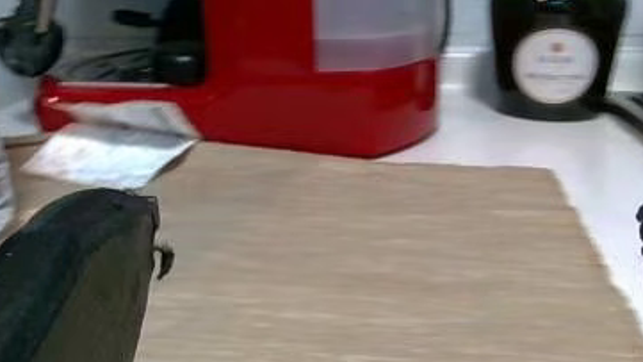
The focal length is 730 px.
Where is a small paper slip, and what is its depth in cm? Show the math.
Location: (120, 145)
Endpoints: (43, 145), (193, 145)
Size in pixels = 193 − 43 = 150 px
True size ≈ 8.1 cm
Distance from the camera = focal length × true size ÷ size in pixels = 730 × 8.1 ÷ 150 = 39.4 cm
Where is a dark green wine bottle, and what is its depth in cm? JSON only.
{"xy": [558, 6], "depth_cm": 48.8}
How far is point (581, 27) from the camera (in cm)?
48.7
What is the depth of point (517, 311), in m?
0.235
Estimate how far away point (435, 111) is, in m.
0.478
